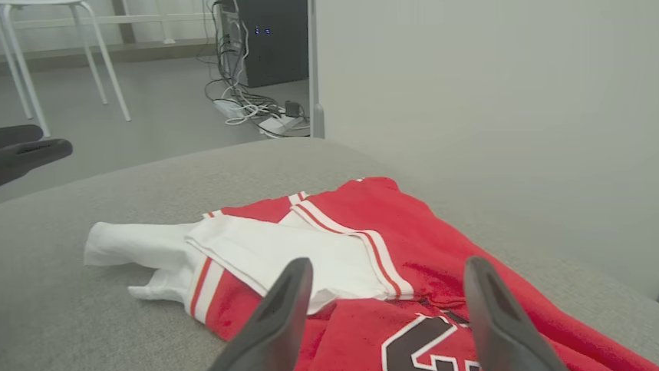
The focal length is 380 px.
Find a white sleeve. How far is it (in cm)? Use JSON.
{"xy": [252, 246], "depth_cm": 25.6}
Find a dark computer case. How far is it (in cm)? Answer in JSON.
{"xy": [272, 17], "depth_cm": 168.3}
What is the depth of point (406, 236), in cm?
29.0
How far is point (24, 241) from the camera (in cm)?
31.9
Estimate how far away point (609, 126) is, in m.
0.542
